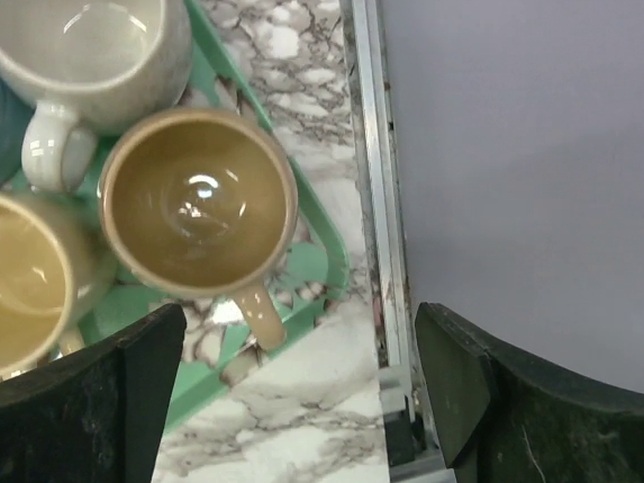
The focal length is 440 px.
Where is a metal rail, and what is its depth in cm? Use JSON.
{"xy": [380, 208], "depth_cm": 34.4}
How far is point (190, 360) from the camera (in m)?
0.303
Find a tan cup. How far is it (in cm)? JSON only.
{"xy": [198, 203], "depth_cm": 27.8}
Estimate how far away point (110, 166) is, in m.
0.191
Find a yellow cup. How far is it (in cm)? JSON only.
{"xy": [9, 280], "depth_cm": 23.3}
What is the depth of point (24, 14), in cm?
19.6
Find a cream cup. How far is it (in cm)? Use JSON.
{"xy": [78, 39], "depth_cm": 21.9}
